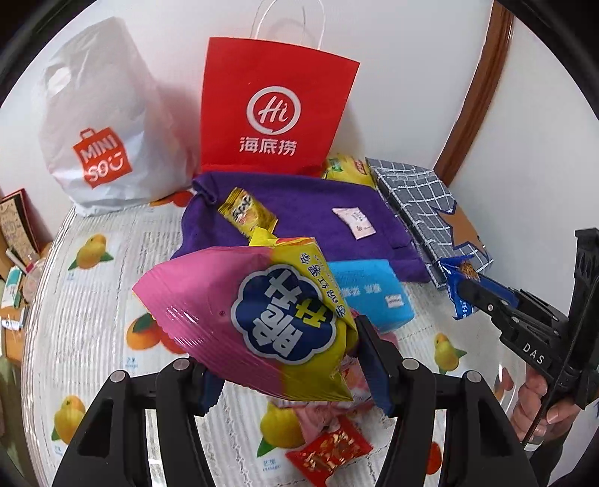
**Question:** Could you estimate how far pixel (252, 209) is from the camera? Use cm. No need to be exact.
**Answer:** 29 cm

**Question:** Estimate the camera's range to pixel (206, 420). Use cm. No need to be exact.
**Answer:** 17 cm

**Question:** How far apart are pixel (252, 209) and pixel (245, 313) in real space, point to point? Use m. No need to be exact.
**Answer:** 0.24 m

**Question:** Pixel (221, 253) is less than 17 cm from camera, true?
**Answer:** yes

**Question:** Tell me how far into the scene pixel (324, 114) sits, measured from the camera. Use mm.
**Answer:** 317 mm

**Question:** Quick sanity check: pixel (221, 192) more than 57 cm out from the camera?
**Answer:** no

